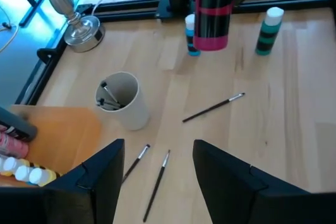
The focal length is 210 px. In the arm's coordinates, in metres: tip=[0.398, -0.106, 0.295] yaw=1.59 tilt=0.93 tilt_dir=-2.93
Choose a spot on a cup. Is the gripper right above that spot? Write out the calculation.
Cup: at (122, 100)
Spot straight below the gripper: (188, 210)
Error right in the image ≈ -0.106 m
Error up in the image ≈ 0.204 m
Image right, in the arm's axes = (cos(yaw), sin(yaw)) = (cos(1.59), sin(1.59)) = (-0.019, 1.000)
Image up, in the arm's axes = (-sin(yaw), cos(yaw)) = (-1.000, -0.019)
Move = error right * image right + error up * image up = -0.106 * (-0.019, 1.000) + 0.204 * (-1.000, -0.019) = (-0.202, -0.110) m
New position = tip + move = (0.398, -0.106) + (-0.202, -0.110) = (0.196, -0.216) m
Length of the move = sqrt((-0.202)^2 + (-0.110)^2) = 0.230 m
Lined up (within 0.02 m)? 0.230 >= 0.02, so no
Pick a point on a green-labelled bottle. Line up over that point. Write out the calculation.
Green-labelled bottle: at (268, 32)
Spot straight below the gripper: (188, 210)
Error right in the image ≈ 0.200 m
Error up in the image ≈ 0.307 m
Image right, in the arm's axes = (cos(yaw), sin(yaw)) = (cos(1.59), sin(1.59)) = (-0.019, 1.000)
Image up, in the arm's axes = (-sin(yaw), cos(yaw)) = (-1.000, -0.019)
Move = error right * image right + error up * image up = 0.200 * (-0.019, 1.000) + 0.307 * (-1.000, -0.019) = (-0.311, 0.194) m
New position = tip + move = (0.398, -0.106) + (-0.311, 0.194) = (0.087, 0.088) m
Length of the move = sqrt((-0.311)^2 + 0.194^2) = 0.367 m
Lined up already (within 0.02 m)? 0.367 >= 0.02, so no
